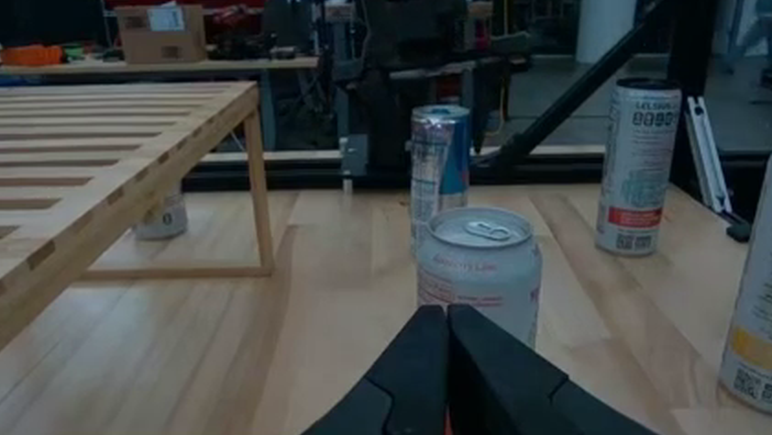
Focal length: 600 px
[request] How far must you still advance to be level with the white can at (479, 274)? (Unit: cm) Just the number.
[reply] 16.5
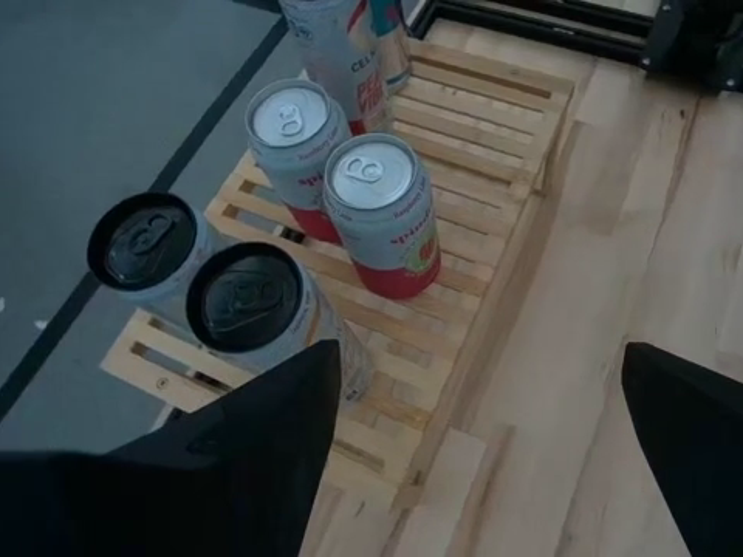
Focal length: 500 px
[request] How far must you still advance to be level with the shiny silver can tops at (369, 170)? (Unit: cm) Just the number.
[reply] 19.8
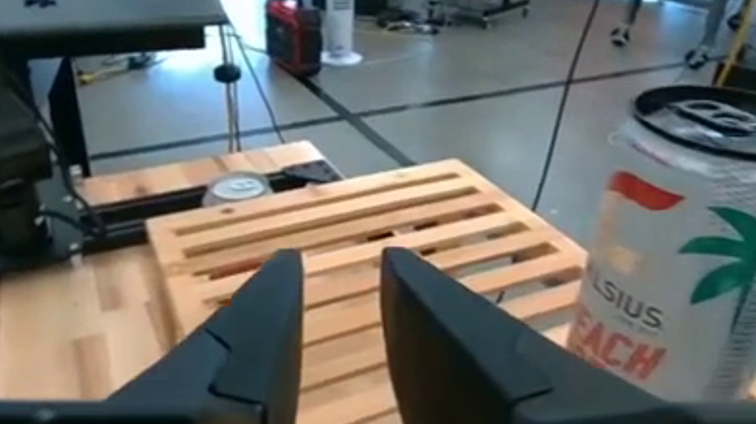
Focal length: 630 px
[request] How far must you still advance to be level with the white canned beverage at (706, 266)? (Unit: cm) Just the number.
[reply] 6.3
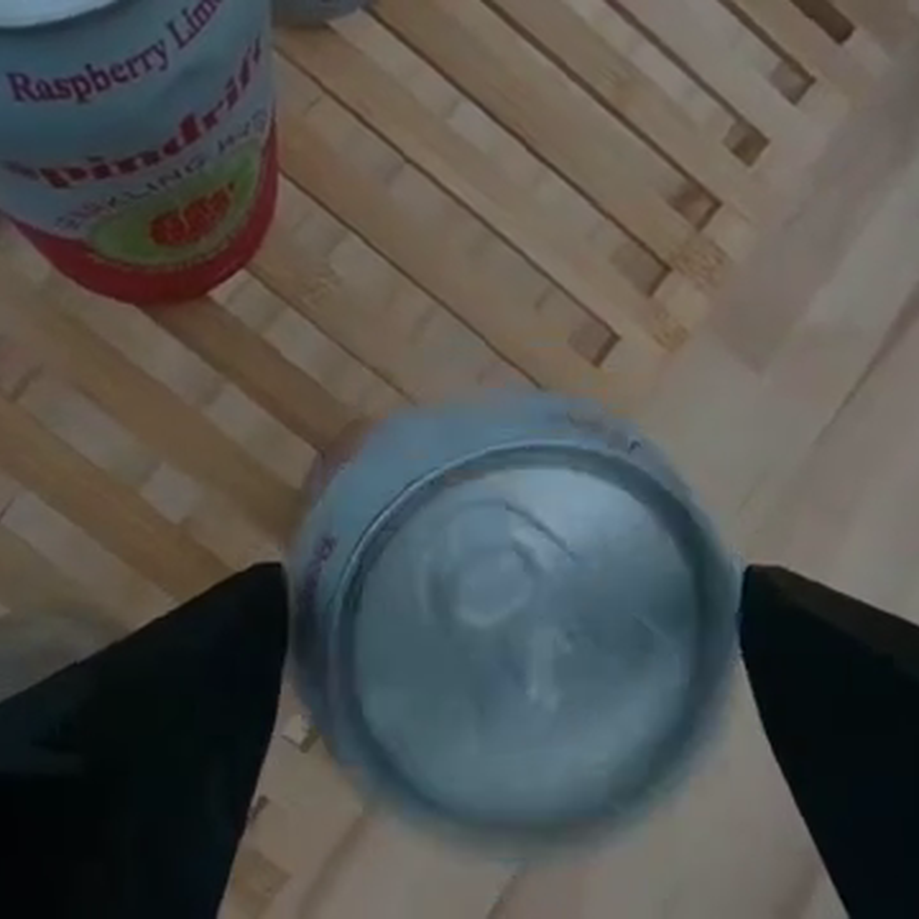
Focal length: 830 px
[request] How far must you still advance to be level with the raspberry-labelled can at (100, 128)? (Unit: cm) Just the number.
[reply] 3.1
